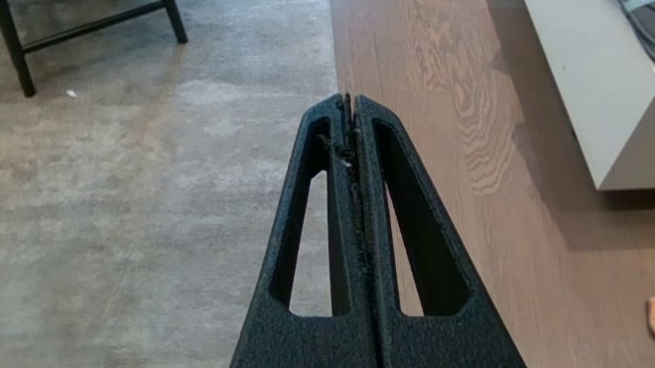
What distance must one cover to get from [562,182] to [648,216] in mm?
180

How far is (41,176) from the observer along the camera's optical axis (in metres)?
1.394

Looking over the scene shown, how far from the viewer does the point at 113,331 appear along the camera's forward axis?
1199 mm

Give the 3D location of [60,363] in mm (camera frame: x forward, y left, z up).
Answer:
(1163, 489, -327)

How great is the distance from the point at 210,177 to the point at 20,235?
411 mm

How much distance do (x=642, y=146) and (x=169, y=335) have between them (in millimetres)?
915

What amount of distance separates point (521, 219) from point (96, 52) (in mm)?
1105

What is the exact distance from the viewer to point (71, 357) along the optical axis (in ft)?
3.833

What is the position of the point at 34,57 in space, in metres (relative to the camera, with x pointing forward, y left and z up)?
(1.601, 0.756, 0.327)

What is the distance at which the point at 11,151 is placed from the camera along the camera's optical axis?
56.37 inches

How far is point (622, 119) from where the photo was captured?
1.149 metres

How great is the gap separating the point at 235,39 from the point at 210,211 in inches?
20.63

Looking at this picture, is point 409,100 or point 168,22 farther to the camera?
point 168,22

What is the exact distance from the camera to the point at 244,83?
61.30 inches

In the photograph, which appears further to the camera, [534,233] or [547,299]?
[534,233]

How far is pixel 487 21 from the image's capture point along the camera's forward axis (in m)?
1.696

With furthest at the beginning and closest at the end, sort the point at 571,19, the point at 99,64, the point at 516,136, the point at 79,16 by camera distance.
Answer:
the point at 79,16 > the point at 99,64 > the point at 516,136 > the point at 571,19

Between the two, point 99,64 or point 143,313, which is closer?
point 143,313

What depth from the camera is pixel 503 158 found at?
4.738 ft

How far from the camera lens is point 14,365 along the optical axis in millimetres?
1159

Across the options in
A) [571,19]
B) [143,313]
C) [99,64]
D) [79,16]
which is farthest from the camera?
[79,16]

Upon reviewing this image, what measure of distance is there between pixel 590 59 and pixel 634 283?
1.441 ft

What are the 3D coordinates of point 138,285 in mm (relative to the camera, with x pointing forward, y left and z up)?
(1252, 372, -197)
